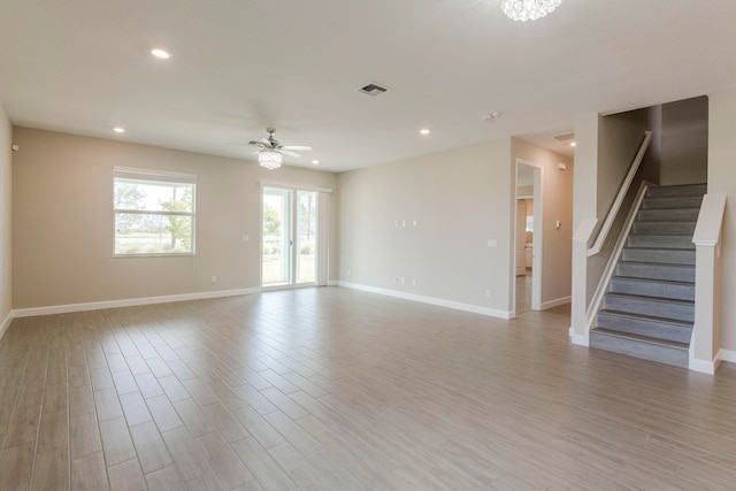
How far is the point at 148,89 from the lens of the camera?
3.70m

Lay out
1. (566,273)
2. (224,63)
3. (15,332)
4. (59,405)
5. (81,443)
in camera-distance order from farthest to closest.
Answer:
(566,273) → (15,332) → (224,63) → (59,405) → (81,443)

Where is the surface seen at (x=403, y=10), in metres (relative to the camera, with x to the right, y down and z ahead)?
(0.23, -1.55, 2.35)

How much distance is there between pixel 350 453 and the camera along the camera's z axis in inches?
82.0

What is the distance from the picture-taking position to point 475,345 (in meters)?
4.12

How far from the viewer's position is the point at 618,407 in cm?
266

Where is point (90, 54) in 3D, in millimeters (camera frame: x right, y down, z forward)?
(-2335, -1605, 2984)

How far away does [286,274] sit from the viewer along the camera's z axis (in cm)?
816

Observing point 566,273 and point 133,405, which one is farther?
point 566,273

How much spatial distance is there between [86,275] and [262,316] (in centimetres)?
295

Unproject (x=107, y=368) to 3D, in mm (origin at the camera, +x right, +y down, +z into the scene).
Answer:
(-2444, 1154, 3330)

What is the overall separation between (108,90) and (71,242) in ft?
10.00

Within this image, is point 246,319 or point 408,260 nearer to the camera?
point 246,319

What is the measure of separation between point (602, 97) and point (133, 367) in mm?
5446

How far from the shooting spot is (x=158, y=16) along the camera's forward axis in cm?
245

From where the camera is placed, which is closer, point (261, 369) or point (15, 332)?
point (261, 369)

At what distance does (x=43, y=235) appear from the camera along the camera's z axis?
209 inches

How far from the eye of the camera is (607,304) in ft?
14.3

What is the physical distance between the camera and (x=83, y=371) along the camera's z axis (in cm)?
324

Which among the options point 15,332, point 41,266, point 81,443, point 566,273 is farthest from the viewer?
point 566,273

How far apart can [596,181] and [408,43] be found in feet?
9.93

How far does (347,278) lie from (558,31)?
676 centimetres

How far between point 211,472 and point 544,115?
4824mm
